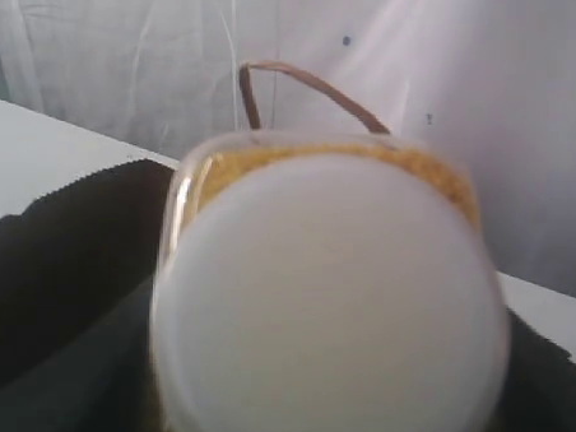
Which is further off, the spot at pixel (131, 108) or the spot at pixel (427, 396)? spot at pixel (131, 108)
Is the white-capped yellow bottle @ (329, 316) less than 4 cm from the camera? No
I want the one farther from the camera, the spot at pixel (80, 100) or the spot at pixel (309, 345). spot at pixel (80, 100)
